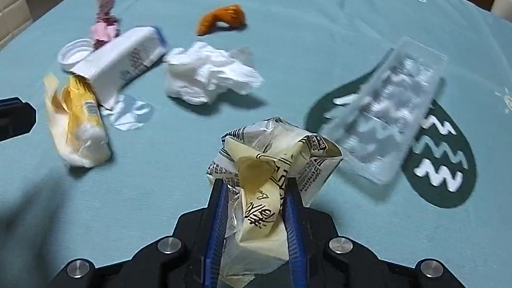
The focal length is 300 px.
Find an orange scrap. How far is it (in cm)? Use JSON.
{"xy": [232, 15], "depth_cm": 28.7}
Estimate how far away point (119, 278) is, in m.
0.067
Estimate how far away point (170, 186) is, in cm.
18.1
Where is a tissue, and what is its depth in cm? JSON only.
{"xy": [200, 72], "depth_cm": 20.7}
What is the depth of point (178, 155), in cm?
19.7
